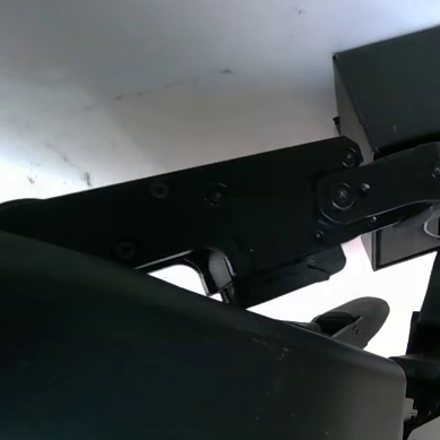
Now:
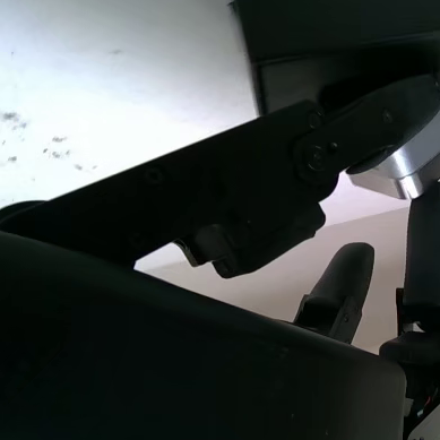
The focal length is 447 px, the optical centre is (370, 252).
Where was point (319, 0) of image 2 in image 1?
[434, 87]
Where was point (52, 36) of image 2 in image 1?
hidden
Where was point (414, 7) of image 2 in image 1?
out of view
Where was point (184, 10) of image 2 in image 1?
[293, 129]
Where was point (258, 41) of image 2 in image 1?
[380, 130]
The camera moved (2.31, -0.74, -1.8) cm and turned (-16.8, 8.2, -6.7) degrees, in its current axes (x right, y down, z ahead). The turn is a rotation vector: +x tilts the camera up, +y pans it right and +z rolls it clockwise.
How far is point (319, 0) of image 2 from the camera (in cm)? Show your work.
Same point in image 1: (434, 87)
Lens distortion: small
Without the rotation = (434, 87) rotated by (16.8, -8.2, 6.7) degrees = (405, -75)
Parallax in x = 405 − 319 = 86 px
Pixels from centre = 405 − 370 = 35 px
Depth = (focal length × move right − pixels from centre × move ahead) / parallax = (447 × 2.31 − 35 × (-1.8)) / 86 = (1032.57 − (-63)) / 86 = 1095.57 / 86 = 12.7 cm
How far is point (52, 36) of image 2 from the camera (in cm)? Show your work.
Same point in image 1: hidden, so can't triangulate
Depth by eye ≈ 14.6 cm
